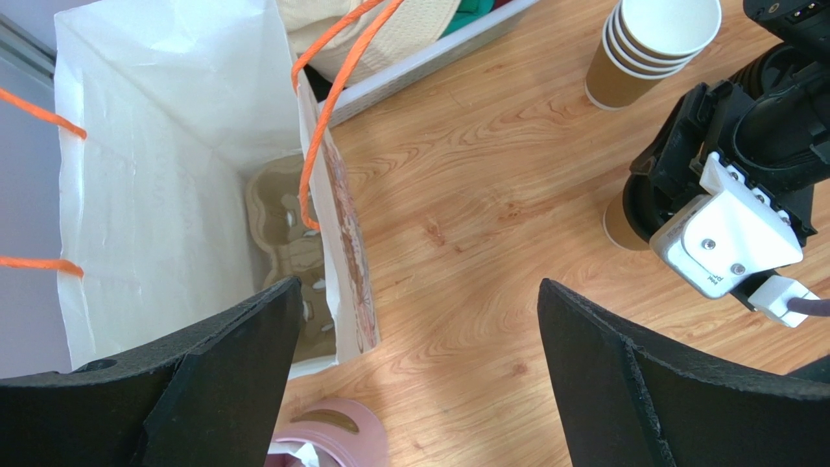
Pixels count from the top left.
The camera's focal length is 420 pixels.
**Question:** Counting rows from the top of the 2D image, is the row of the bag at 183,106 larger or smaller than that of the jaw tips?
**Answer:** Smaller

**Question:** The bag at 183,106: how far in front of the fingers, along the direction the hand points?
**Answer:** 19.2 cm

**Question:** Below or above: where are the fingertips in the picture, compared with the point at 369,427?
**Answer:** Above

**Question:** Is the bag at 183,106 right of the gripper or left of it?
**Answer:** Left

